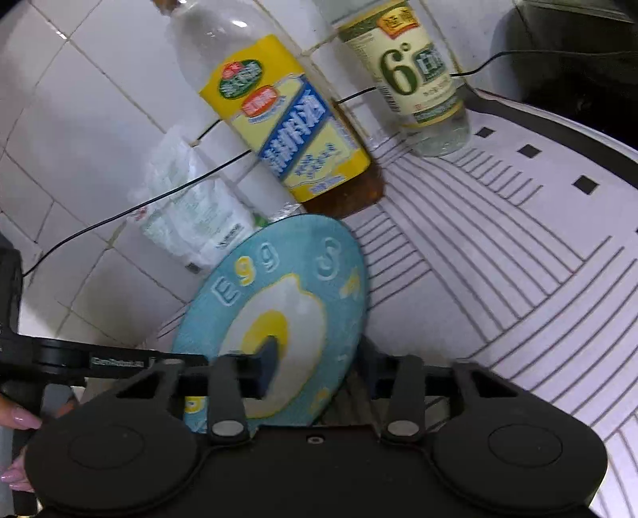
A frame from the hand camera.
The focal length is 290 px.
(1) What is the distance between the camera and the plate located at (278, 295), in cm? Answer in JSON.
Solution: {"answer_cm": 21.2}
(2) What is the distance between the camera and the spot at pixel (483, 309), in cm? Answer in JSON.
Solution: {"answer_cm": 13.4}
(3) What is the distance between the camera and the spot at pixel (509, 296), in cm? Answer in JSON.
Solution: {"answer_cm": 12.8}
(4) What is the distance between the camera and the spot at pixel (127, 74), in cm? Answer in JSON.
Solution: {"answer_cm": 19.2}
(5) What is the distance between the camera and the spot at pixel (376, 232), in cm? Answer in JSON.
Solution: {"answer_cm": 21.9}
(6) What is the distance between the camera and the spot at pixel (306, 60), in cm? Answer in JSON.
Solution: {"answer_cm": 22.8}
